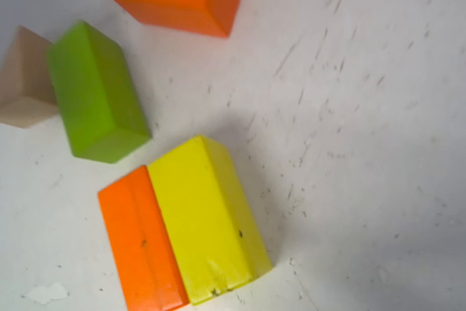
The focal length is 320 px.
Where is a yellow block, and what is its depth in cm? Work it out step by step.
Location: (216, 240)
Endpoints: (178, 147), (233, 288)
Span in the image = √((233 - 178)² + (288 - 147)²) = 151 px
Actual span ≈ 5.8 cm
Distance = focal length × actual span / span in the image = 320 × 5.8 / 151 = 12.3 cm
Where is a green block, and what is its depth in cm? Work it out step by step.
Location: (105, 125)
Endpoints: (58, 105), (131, 80)
Span in the image = √((131 - 58)² + (105 - 80)²) = 77 px
Actual span ≈ 3.9 cm
Distance = focal length × actual span / span in the image = 320 × 3.9 / 77 = 16.2 cm
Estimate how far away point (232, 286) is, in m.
0.12
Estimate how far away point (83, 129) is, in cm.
15.8
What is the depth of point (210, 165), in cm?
13.1
